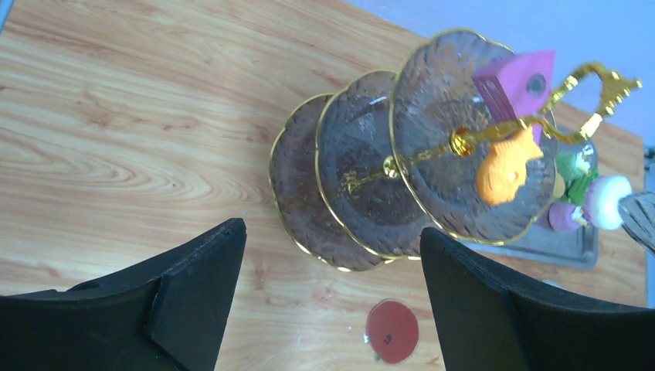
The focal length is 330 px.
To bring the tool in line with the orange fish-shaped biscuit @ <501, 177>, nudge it right.
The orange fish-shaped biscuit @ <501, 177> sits 24.4 cm from the camera.
